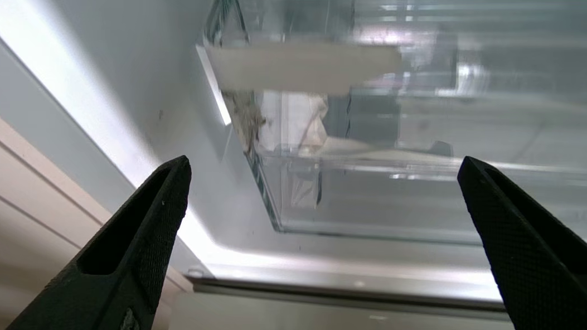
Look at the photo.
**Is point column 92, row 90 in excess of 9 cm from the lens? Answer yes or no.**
yes

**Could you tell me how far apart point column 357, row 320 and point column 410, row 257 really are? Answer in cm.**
6.2 cm

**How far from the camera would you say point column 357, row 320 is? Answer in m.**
0.250 m

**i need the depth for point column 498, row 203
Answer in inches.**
3.9 in

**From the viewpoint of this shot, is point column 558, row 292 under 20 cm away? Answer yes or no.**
yes

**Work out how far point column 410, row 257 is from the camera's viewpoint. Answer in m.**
0.227 m

